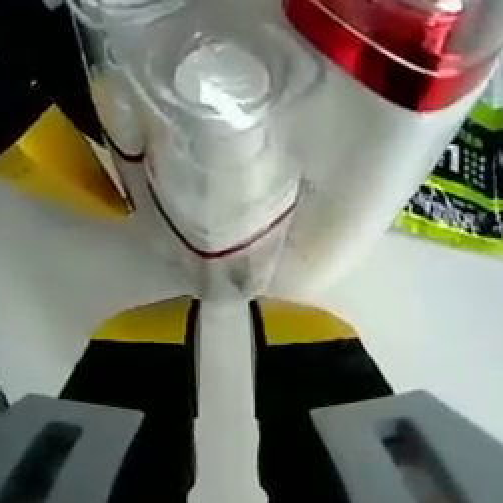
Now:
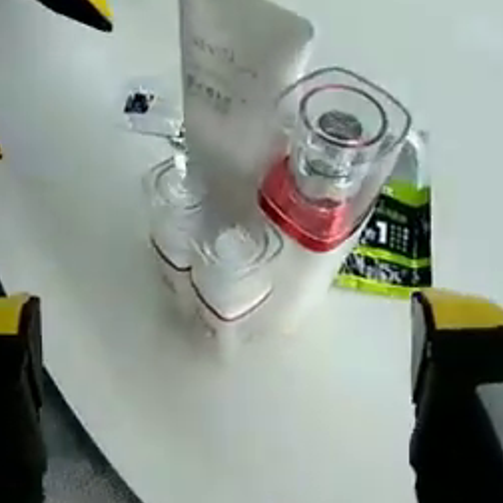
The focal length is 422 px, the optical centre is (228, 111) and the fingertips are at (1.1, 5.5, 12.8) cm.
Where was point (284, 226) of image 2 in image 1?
[334, 42]
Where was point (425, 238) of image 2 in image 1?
out of view
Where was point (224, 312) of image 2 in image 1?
[205, 238]
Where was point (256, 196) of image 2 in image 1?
out of view
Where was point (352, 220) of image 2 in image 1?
[469, 46]
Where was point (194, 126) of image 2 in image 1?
out of view
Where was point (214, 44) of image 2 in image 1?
out of view
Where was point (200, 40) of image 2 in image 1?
out of view
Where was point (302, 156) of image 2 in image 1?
out of view
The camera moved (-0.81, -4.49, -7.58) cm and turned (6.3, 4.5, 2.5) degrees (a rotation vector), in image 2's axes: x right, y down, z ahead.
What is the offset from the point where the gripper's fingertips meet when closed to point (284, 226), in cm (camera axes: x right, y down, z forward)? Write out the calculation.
In image 1: (334, 42)
Lens distortion: small
With the camera's turn undone = (334, 42) rotated by (-6.3, -4.5, -2.5) degrees = (296, 86)
Parallax in y = 86 - 226 = -140 px
Pixels from centre = 86 - 111 = -25 px
Depth = (focal length · move down - pixels from centre · move ahead) / parallax = (422 · (-4.49) - (-25) · (-7.58)) / (-140) = (-1894.78 - 189.5) / (-140) = -2084.28 / (-140) = 14.9 cm
Right of the camera = (x - centre x) · depth / focal length = (284 - 228) · 14.9 / 422 = 2.0 cm
Down from the camera = (y - centre y) · depth / focal length = (226 - 111) · 14.9 / 422 = 4.1 cm
Offset = (right, down, depth) - fingertips = (2.0, 4.1, 14.9) - (1.1, 5.5, 12.8) = (0.9, -1.4, 2.1) cm
Between the fingers? no
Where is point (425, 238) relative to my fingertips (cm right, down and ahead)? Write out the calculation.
In image 1: out of view, so can't triangulate
Estimated depth ≈ 26.7 cm
Right of the camera ≈ 14.0 cm
Down from the camera ≈ 9.0 cm
Offset = (right, down, depth) - fingertips = (14.0, 9.0, 26.7) - (1.1, 5.5, 12.8) = (12.9, 3.5, 13.9) cm
Between the fingers? no
